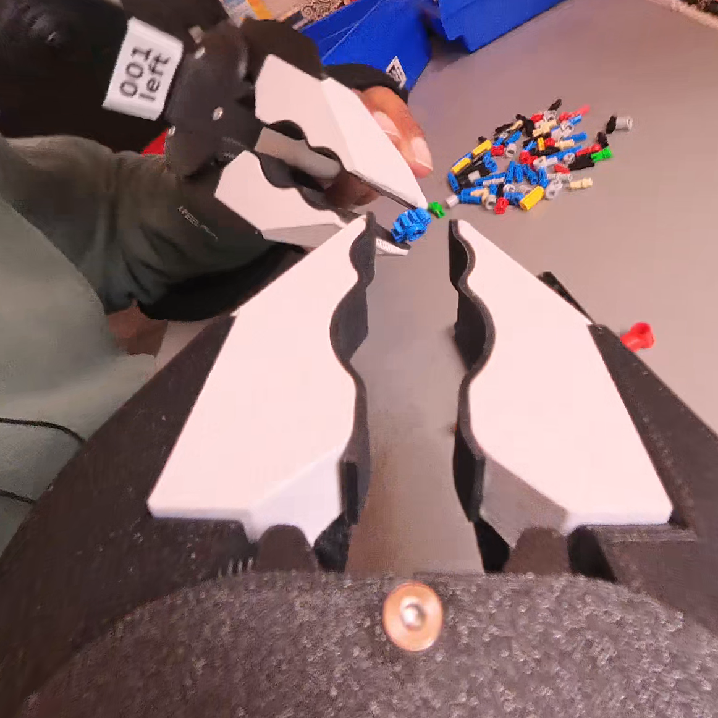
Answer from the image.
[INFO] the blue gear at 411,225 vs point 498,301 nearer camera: Point 498,301
